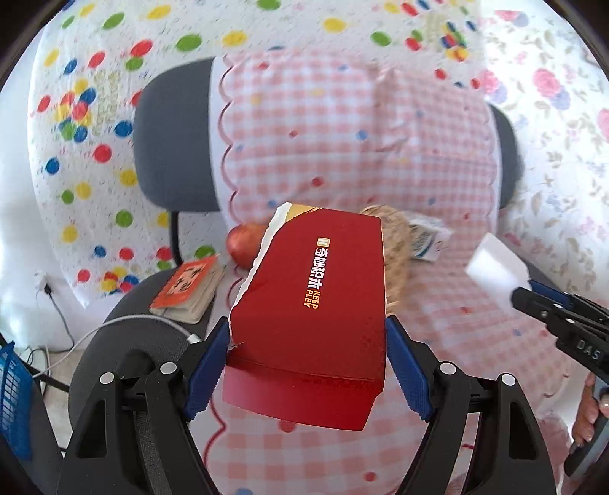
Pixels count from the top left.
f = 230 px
The spot at pixel [464, 311] is further than the spot at pixel [287, 418] by how much? Give it in inches. No need to be exact.
7

nearer the camera? the spot at pixel [316, 151] or the spot at pixel [303, 457]
spot at pixel [303, 457]

Guess how far the spot at pixel [464, 172] is from the lens. Give it in inches. No need to be exact.
14

Has the spot at pixel [300, 320] got more than 2.4 in of space between it and the camera? (yes/no)
yes

From the camera, how far is the spot at pixel [206, 372]? Give it in inches. No need to be exact.
3

